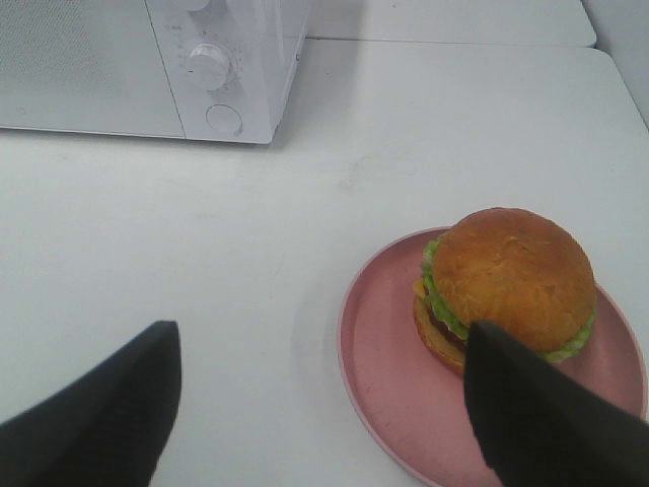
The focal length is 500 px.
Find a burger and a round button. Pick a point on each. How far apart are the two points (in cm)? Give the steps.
Burger: at (505, 268), depth ≈ 29.9 cm
Round button: at (224, 119), depth ≈ 50.9 cm
Difference in the image plane ≈ 24.5 cm
Depth difference = 50.9 − 29.9 = 21.0 cm
Total distance = √(difference in the image plane² + depth difference²) = √(24.5² + 21.0²) = 32.3 cm
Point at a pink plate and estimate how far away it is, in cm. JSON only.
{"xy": [407, 396], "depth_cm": 35.4}
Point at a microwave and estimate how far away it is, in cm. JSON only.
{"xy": [197, 70], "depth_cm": 45.1}
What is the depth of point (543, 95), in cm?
59.3
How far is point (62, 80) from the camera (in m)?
0.50
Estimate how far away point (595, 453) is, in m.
0.07
